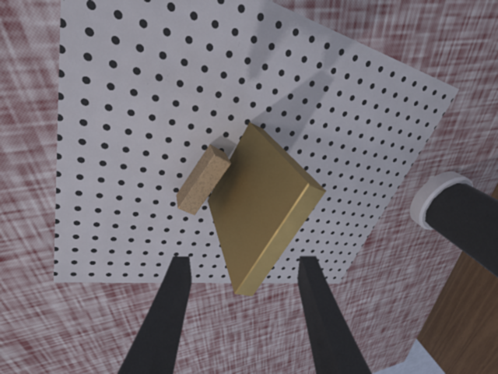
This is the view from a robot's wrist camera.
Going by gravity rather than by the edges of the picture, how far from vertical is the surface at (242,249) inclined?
0 deg

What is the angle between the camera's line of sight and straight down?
34 deg

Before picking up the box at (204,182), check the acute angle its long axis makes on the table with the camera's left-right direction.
53 deg

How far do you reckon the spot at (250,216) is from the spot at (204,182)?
0.07 m

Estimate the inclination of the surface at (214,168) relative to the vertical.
90 deg

